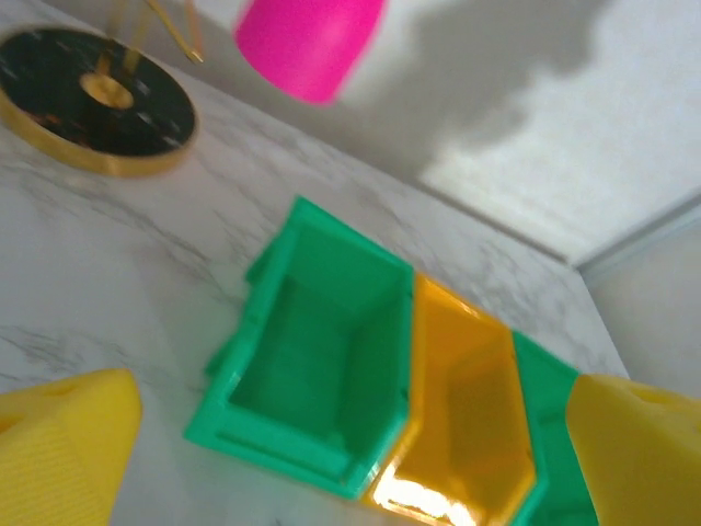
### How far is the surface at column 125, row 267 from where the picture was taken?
The z-distance from the camera to the surface at column 125, row 267 is 0.304 m.

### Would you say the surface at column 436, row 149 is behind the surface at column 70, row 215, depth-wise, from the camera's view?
yes

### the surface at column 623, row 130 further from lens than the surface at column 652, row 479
yes

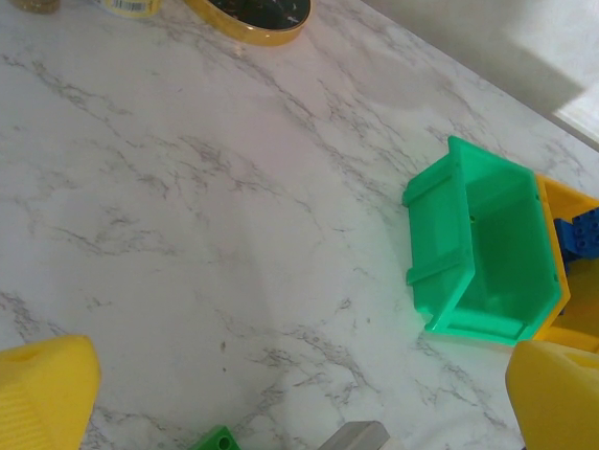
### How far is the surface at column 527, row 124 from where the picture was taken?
The z-distance from the camera to the surface at column 527, row 124 is 0.639 m.

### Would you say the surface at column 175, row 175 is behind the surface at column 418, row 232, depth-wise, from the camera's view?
no

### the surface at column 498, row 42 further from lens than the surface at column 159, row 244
yes

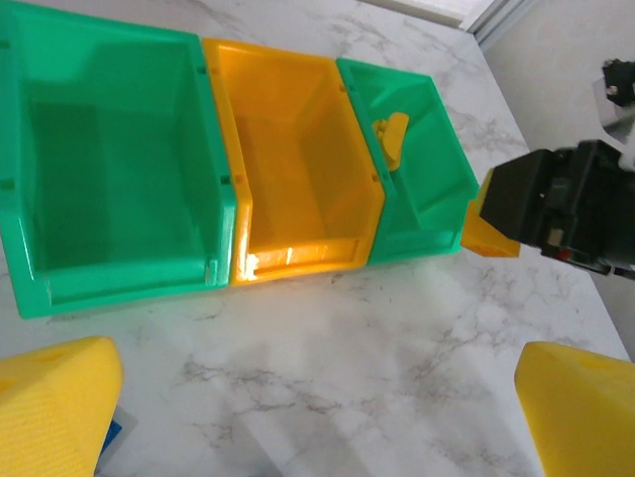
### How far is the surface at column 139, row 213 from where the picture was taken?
The z-distance from the camera to the surface at column 139, row 213 is 0.294 m.

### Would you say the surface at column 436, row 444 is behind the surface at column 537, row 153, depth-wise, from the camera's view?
yes

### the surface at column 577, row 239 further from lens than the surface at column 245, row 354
no

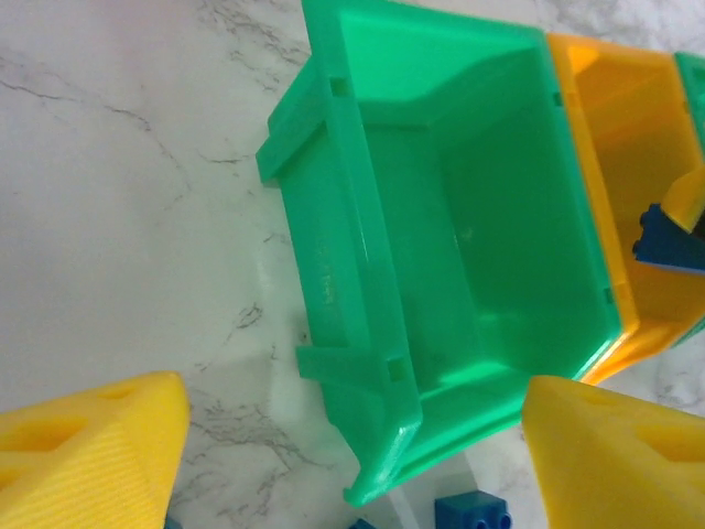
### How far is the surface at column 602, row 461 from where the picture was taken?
The z-distance from the camera to the surface at column 602, row 461 is 0.068 m.

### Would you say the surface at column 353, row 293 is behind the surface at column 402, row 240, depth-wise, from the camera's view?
no

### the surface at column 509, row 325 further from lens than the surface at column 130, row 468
yes

